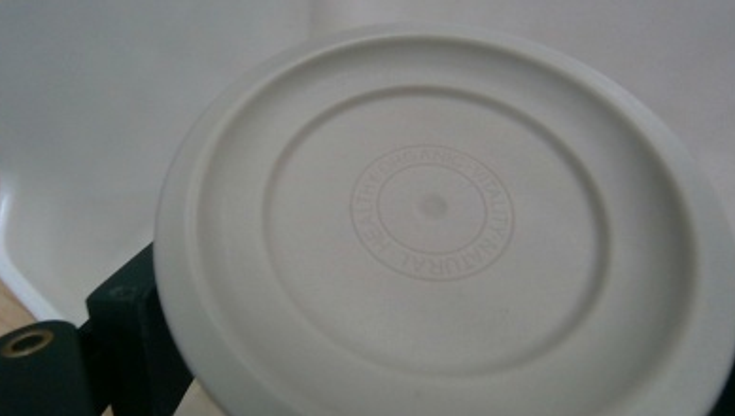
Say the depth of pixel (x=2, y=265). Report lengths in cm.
9.4
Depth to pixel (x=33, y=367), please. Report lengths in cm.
5.4
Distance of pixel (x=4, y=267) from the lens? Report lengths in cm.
9.4
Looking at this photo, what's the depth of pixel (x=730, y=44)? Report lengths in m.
0.099
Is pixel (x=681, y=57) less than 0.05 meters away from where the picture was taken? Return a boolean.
False
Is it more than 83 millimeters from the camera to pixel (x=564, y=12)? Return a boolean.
True
